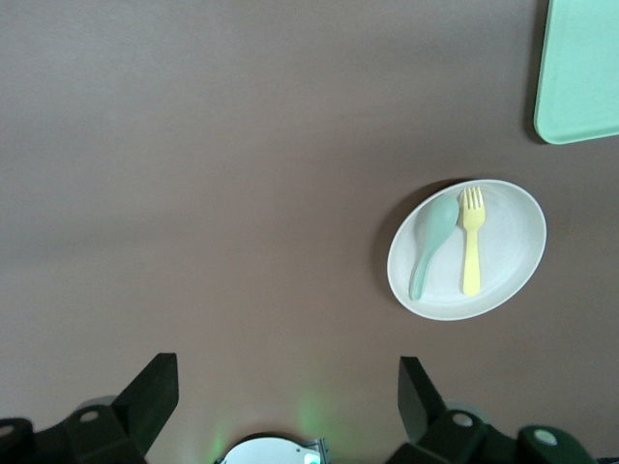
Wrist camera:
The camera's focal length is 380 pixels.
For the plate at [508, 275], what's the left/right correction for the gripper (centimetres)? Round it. right by 27 centimetres
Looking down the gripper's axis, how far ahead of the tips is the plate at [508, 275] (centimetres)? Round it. 33 centimetres
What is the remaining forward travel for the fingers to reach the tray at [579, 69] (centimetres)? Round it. 24 centimetres
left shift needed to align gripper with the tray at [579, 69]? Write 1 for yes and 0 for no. 0
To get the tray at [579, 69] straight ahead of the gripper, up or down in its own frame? up
